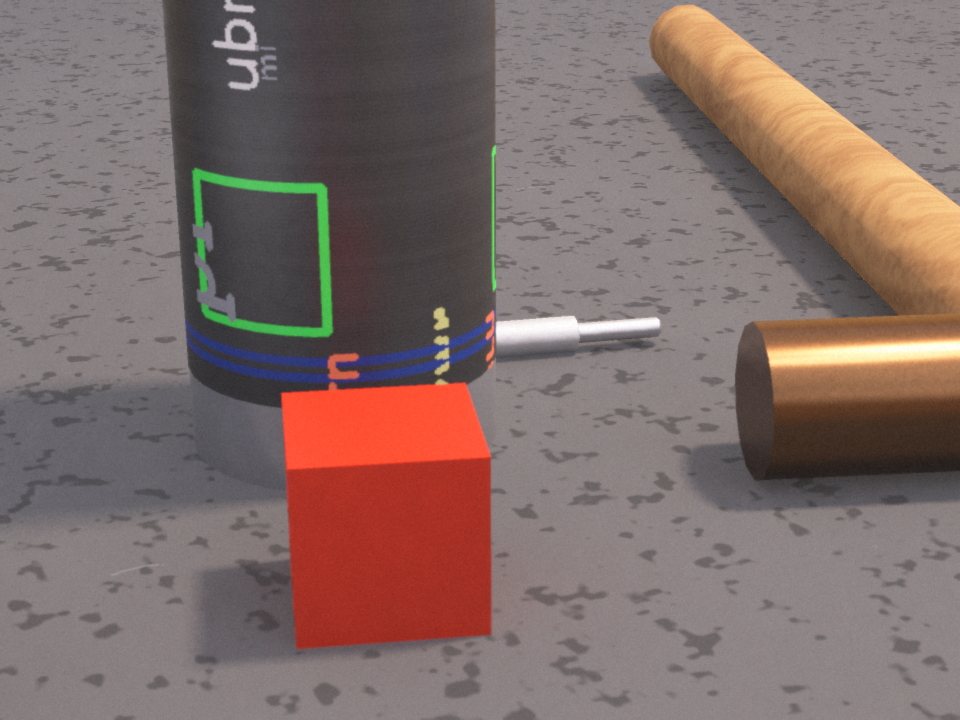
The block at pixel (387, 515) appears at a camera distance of 23.6 cm.
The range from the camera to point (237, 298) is 28.1 cm.
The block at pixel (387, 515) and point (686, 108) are 34.7 cm apart.
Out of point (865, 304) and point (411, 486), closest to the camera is point (411, 486).
